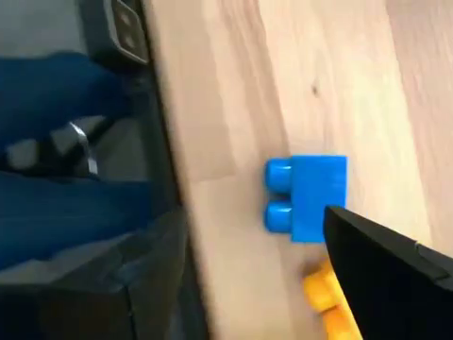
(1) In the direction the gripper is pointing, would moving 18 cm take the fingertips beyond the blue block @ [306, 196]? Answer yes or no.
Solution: Yes
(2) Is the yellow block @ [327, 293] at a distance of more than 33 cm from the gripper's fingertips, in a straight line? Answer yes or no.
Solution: No
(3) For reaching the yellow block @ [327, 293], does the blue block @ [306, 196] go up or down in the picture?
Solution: down
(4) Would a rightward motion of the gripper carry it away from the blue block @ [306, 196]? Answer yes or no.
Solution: No
